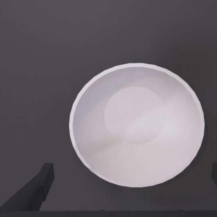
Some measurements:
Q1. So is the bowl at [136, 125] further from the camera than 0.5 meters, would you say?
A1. Nope.

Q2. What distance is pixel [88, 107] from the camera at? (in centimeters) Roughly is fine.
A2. The camera is 24 centimeters from pixel [88, 107].

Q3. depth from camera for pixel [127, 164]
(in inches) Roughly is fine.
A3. Its depth is about 10 inches.

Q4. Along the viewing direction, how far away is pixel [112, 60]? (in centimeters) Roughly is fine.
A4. Looks like 24 centimeters.

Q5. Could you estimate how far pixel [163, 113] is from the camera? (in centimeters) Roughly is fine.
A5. I'd estimate 25 centimeters.

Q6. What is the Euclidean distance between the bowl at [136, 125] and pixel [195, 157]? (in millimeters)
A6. Approximately 73 millimeters.

